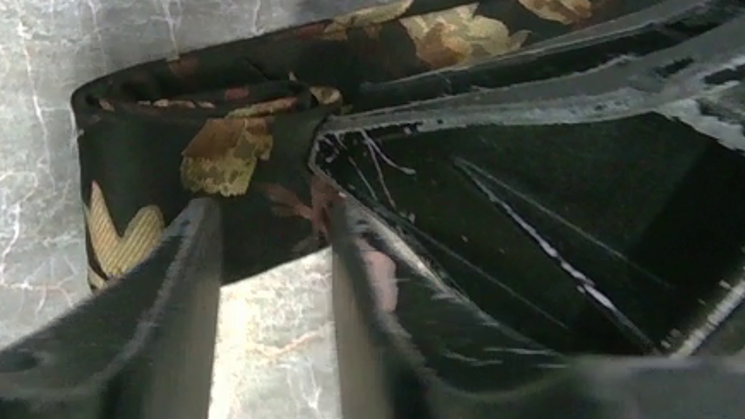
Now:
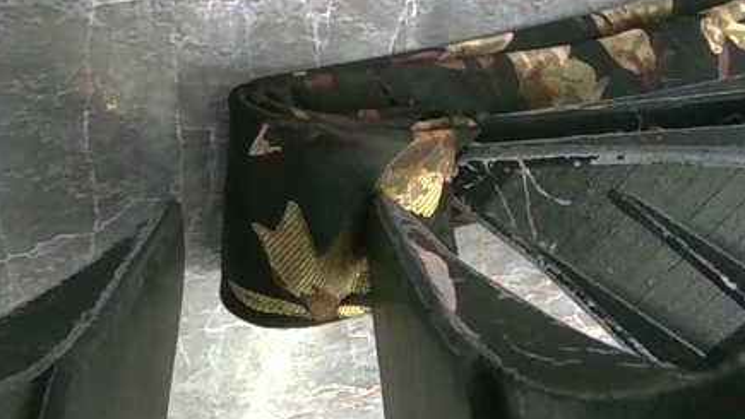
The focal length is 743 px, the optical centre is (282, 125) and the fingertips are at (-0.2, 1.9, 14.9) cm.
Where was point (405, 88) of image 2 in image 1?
[282, 63]
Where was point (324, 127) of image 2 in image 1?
[152, 114]
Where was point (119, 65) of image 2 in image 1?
out of view
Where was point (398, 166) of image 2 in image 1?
[194, 155]
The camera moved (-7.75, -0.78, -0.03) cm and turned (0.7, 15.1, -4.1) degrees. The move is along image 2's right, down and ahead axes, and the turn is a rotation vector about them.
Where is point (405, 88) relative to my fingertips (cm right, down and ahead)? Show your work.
In image 1: (282, 63)
Lens distortion: small
Corrected for the turn = (282, 63) rotated by (-0.7, -15.1, 4.1) degrees = (86, 63)
Shift in x = 86 - 405 = -319 px
Pixels from centre = 86 - 282 = -196 px
Depth = (focal length * move right - pixels from centre * move ahead) / shift = (743 * (-7.75) - (-196) * (-0.03)) / (-319) = (-5758.25 - 5.88) / (-319) = -5764.13 / (-319) = 18.1 cm
Right of the camera = (x - centre x) * depth / focal length = (405 - 282) * 18.1 / 743 = 3.0 cm
Down from the camera = (y - centre y) * depth / focal length = (88 - 125) * 18.1 / 743 = -0.9 cm
From the fingertips = (right, down, depth) - fingertips = (3.0, -0.9, 18.1) - (-0.2, 1.9, 14.9) = (3.2, -2.8, 3.2) cm
Between the fingers? no
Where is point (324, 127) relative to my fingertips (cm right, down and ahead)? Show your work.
In image 1: (152, 114)
Lens distortion: small
Corrected for the turn = (152, 114) rotated by (-0.7, -15.1, 4.1) degrees = (-64, 105)
Shift in x = -64 - 324 = -388 px
Pixels from centre = -64 - 282 = -346 px
Depth = (focal length * move right - pixels from centre * move ahead) / shift = (743 * (-7.75) - (-346) * (-0.03)) / (-388) = (-5758.25 - 10.38) / (-388) = -5768.63 / (-388) = 14.9 cm
Right of the camera = (x - centre x) * depth / focal length = (324 - 282) * 14.9 / 743 = 0.8 cm
Down from the camera = (y - centre y) * depth / focal length = (127 - 125) * 14.9 / 743 = 0.0 cm
From the fingertips = (right, down, depth) - fingertips = (0.8, 0.0, 14.9) - (-0.2, 1.9, 14.9) = (1.0, -1.9, 0.0) cm
Between the fingers? maybe
